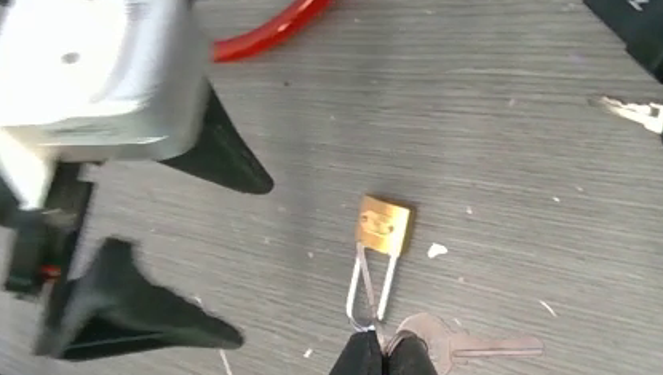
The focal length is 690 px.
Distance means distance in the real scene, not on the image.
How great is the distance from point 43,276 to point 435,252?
0.592ft

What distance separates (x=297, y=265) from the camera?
406 millimetres

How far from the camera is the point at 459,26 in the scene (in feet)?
1.13

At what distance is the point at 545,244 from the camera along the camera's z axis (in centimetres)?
31.3

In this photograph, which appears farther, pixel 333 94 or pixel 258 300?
pixel 258 300

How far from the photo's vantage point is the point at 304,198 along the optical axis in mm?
403

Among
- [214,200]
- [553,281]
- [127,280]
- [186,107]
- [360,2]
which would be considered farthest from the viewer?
[214,200]

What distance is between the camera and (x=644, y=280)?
0.28 metres

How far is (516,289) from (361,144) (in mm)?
116

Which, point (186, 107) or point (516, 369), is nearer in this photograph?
point (186, 107)

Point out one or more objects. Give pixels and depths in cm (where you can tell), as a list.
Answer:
- red cable lock [288,11]
- pale key [480,347]: 33.2 cm
- small brass padlock [384,224]: 35.5 cm

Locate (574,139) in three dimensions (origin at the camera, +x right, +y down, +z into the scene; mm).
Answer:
(110, -22, 307)

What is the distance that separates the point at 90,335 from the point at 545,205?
20.3cm

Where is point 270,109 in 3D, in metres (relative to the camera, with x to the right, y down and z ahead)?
(-0.035, -0.045, 0.420)

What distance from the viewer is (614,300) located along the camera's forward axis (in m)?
0.29

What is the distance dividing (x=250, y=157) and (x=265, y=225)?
9.5 cm

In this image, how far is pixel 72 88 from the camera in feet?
0.58

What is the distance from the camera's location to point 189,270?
46.4 cm
